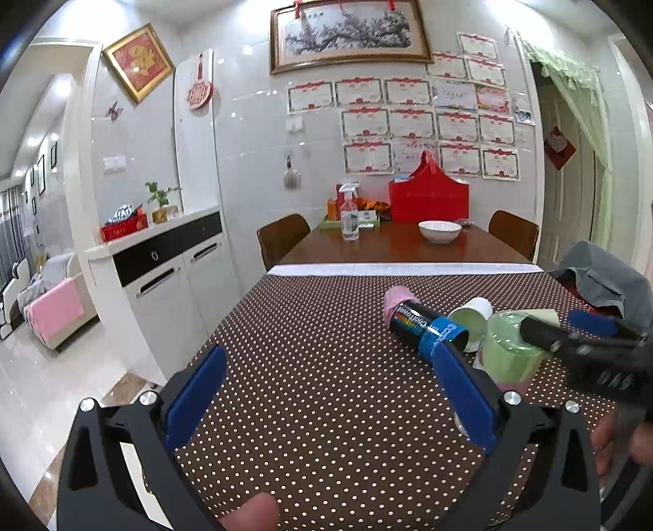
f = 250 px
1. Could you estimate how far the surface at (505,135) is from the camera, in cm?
Close to 107.1 centimetres.
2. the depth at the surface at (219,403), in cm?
It's 28.4 centimetres away.
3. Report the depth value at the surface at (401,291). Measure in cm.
About 42.8 centimetres from the camera.
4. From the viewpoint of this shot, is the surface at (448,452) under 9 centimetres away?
no
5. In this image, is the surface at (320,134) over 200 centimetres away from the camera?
no
